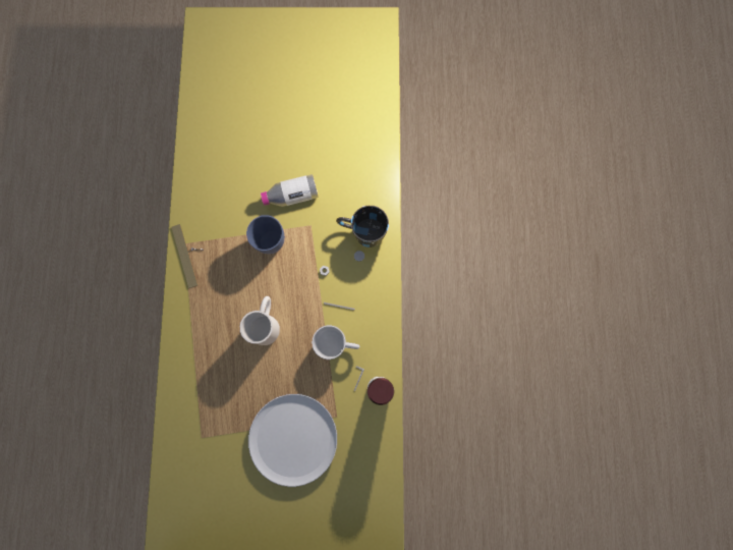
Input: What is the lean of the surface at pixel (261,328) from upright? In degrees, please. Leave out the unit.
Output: 90
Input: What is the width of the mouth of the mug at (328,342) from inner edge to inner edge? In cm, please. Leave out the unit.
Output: 6.7
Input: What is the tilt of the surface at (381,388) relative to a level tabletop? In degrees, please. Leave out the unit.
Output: 0
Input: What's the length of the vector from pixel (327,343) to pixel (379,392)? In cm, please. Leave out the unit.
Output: 19.7
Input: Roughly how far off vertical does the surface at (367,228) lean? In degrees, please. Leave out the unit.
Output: 90
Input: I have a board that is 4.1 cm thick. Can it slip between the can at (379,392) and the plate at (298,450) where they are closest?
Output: yes
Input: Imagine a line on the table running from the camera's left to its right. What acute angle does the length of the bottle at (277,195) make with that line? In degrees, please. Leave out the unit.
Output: 15
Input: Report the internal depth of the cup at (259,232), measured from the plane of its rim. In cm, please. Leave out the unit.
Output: 7.7
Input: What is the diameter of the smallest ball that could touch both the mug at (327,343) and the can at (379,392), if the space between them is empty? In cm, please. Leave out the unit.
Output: 7.0
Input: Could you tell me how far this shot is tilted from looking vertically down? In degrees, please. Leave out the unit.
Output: 11
